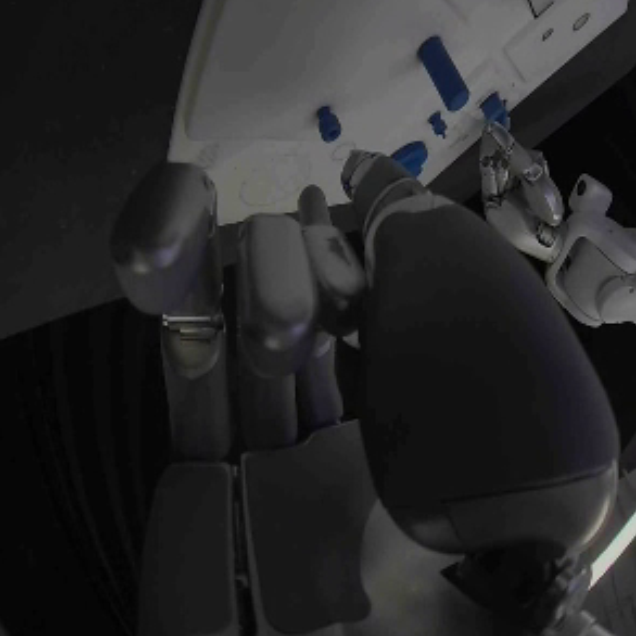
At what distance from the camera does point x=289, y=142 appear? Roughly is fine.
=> About 19 centimetres.
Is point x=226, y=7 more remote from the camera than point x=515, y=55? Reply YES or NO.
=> NO.
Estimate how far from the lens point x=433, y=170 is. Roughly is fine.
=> About 38 centimetres.
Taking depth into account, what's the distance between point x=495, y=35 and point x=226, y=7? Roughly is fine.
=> About 21 centimetres.
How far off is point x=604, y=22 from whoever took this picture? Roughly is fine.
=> About 14 centimetres.
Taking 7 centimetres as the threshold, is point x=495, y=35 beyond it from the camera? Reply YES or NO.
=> YES.
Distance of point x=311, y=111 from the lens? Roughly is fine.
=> About 15 centimetres.
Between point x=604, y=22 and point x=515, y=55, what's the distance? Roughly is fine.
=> About 16 centimetres.
